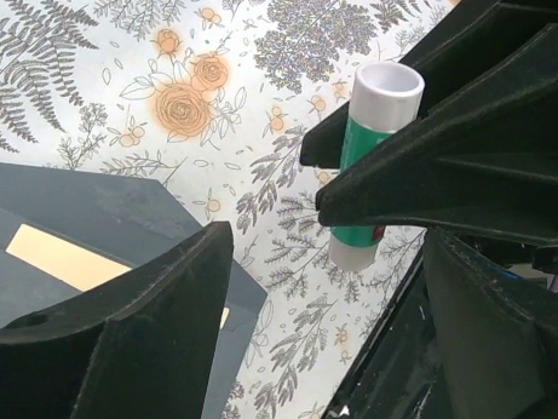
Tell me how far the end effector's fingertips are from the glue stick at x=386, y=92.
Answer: roughly 0.050 m
